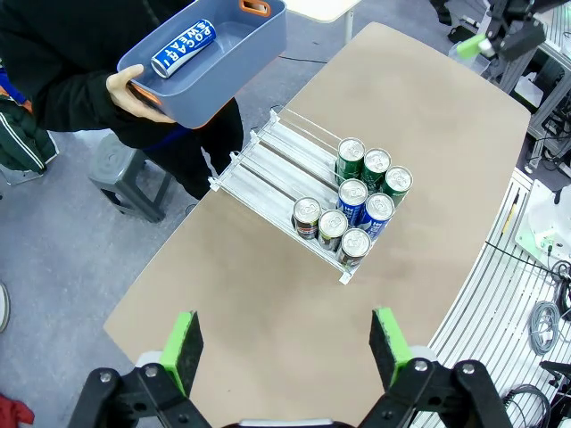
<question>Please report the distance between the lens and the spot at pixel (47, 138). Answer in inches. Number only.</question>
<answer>69.0</answer>
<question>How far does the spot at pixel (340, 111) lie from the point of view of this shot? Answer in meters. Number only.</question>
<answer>0.779</answer>
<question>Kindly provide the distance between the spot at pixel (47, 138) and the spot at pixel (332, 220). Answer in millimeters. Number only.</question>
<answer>2183</answer>
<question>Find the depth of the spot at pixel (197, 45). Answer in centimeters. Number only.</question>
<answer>52.8</answer>
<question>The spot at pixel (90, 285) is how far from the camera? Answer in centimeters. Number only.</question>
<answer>158.6</answer>
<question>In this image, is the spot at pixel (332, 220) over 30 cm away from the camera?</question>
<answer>yes</answer>
